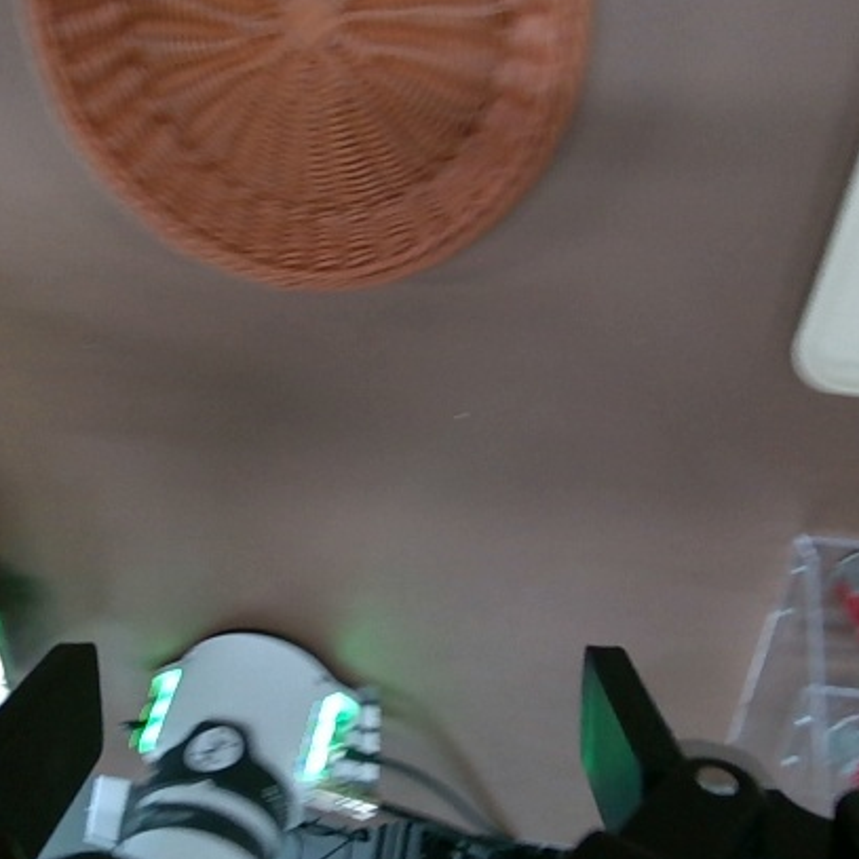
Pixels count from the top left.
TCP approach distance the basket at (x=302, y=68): 341 millimetres
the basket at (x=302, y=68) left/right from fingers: left by 47 millimetres
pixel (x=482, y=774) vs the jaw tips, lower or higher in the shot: lower
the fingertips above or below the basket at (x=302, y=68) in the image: below
